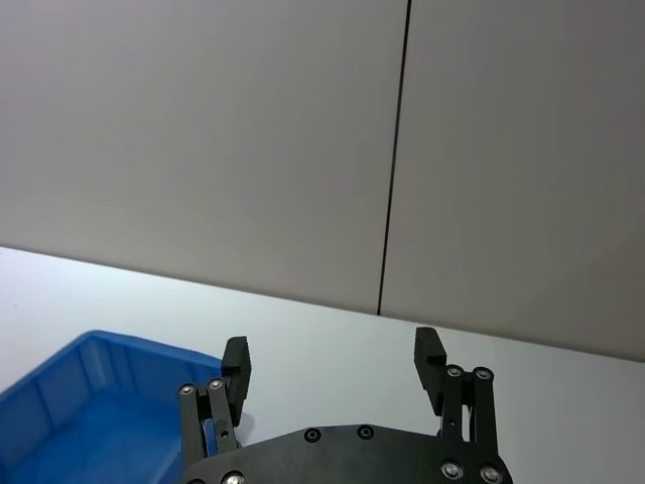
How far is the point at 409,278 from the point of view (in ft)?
1.779

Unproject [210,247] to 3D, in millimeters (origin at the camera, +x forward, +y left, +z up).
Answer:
(614, 171, -8)

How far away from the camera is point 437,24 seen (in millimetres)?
415

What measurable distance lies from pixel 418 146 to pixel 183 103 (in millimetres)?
314

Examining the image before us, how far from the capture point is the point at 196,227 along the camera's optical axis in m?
0.605

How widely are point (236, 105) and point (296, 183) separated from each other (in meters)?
0.126

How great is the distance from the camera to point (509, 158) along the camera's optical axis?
17.59 inches

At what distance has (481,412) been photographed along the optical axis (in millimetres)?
137

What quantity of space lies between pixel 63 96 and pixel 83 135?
2.31 inches

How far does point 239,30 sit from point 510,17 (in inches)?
11.81

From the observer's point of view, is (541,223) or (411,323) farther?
(411,323)

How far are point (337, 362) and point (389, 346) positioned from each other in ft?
0.246

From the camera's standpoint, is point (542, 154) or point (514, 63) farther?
point (542, 154)

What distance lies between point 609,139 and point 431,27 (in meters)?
0.220

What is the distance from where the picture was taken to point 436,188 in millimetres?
484

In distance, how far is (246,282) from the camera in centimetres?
62.3

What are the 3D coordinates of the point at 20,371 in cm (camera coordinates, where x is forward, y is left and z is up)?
(45.3, 34.6, -14.9)

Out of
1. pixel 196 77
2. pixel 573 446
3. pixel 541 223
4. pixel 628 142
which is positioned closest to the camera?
pixel 573 446

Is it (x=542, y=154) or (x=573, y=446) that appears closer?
(x=573, y=446)

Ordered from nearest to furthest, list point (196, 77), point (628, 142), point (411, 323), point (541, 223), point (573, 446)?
point (573, 446) → point (628, 142) → point (541, 223) → point (196, 77) → point (411, 323)

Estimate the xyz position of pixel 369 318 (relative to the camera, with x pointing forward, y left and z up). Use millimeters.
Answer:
(564, -69, -107)

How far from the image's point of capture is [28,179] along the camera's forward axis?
65.7 cm

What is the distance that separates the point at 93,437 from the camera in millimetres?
372
